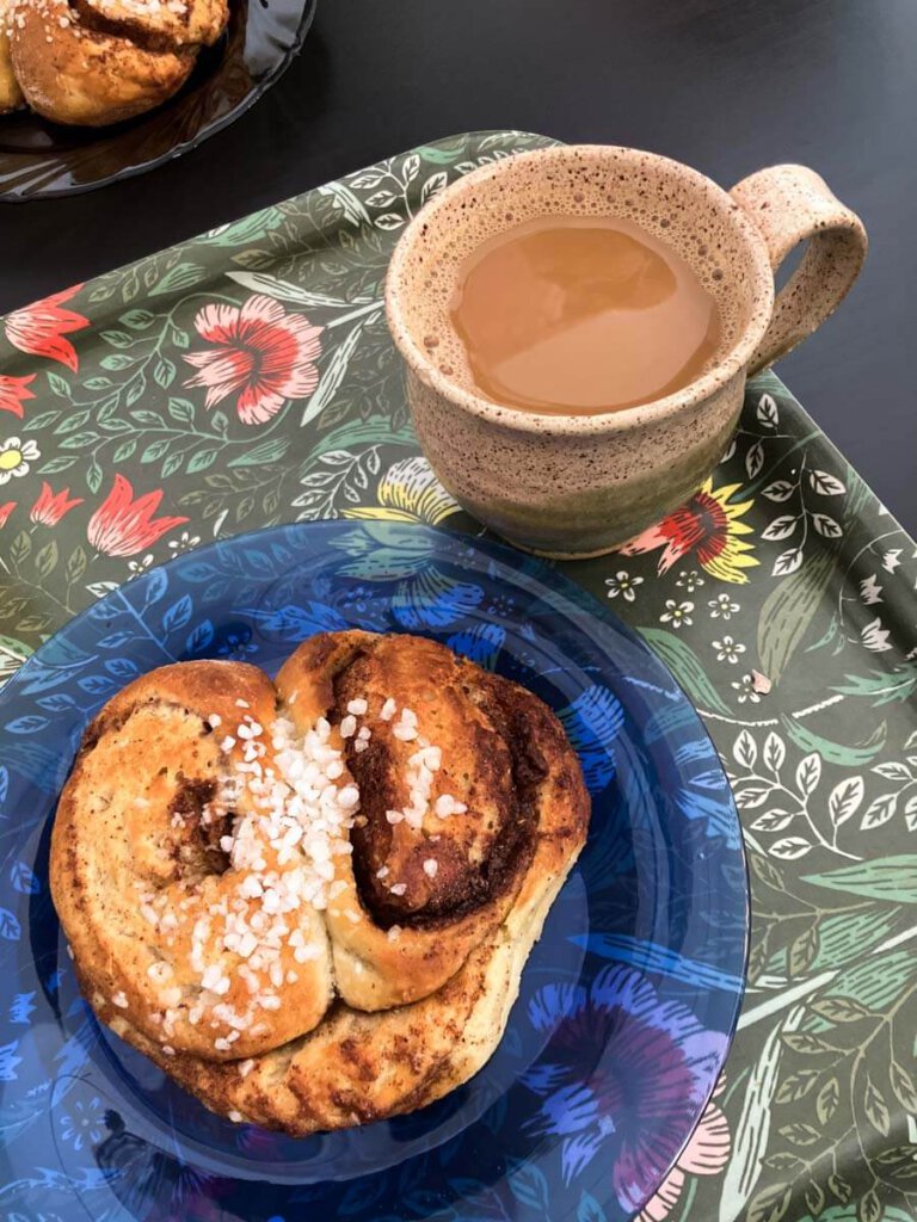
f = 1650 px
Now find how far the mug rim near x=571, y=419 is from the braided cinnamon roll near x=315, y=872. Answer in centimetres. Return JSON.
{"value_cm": 11.8}
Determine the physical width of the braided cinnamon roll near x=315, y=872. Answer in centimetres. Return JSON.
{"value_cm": 12.1}
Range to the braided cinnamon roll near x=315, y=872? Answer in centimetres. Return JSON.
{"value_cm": 36.6}
